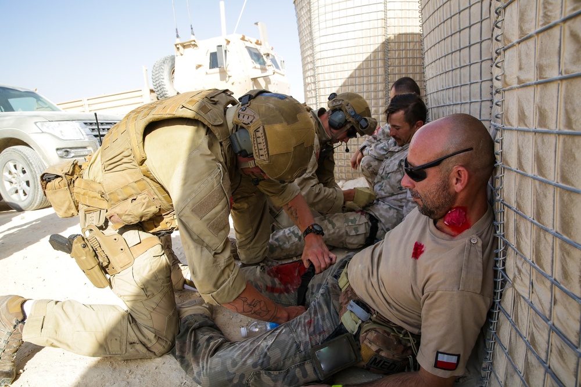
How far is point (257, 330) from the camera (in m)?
2.332
